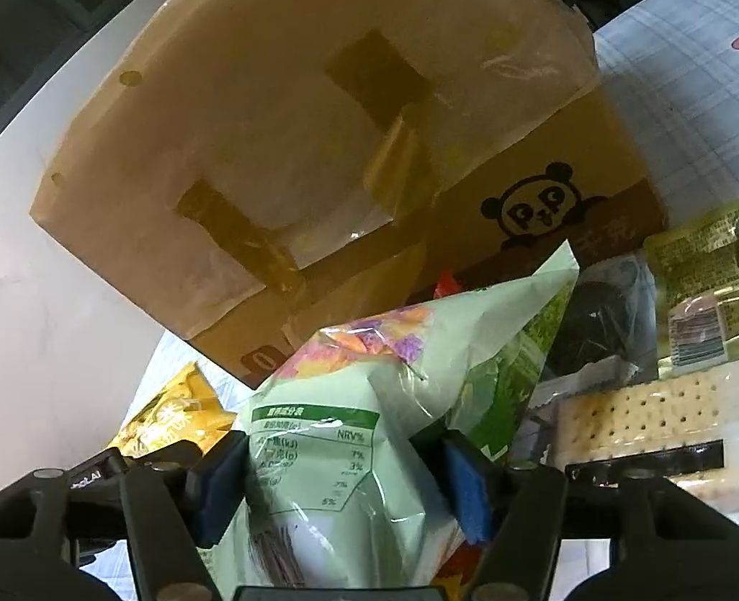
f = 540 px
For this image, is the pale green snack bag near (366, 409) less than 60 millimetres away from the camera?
nope

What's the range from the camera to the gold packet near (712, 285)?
188 millimetres

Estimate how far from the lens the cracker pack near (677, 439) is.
151 millimetres

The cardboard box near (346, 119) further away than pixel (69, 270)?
nope

